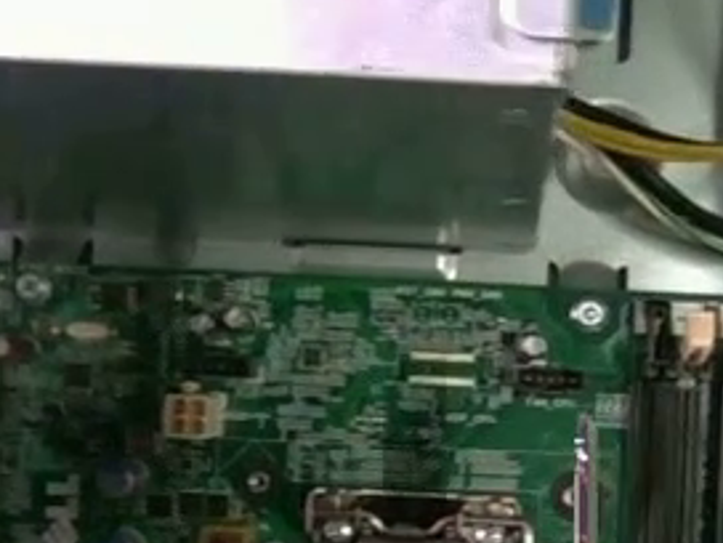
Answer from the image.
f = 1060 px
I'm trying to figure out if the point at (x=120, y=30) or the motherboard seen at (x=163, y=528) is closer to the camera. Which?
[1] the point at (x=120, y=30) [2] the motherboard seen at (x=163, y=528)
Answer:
1
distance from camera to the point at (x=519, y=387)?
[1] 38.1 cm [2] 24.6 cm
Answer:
2
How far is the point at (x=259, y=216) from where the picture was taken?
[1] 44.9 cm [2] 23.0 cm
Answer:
2
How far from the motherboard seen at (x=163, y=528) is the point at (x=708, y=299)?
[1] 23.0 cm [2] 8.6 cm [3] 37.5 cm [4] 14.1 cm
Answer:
4
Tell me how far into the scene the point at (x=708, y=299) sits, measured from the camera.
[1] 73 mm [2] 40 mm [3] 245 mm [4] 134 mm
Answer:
3
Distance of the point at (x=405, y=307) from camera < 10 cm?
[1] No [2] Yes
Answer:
1
